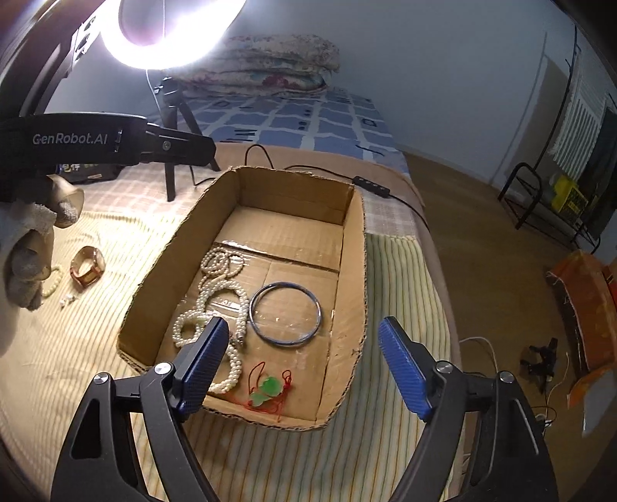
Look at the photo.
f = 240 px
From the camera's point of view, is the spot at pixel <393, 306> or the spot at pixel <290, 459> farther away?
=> The spot at pixel <393, 306>
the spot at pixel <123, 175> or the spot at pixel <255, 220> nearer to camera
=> The spot at pixel <255, 220>
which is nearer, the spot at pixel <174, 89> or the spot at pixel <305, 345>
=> The spot at pixel <305, 345>
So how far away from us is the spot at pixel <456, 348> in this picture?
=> Around 23.5 centimetres
